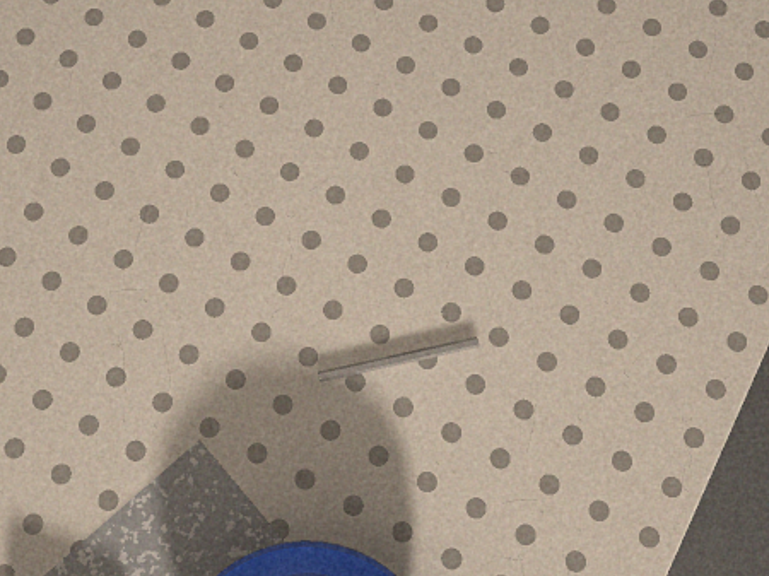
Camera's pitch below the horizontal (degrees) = 81
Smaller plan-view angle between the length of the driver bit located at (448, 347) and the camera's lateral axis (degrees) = 13
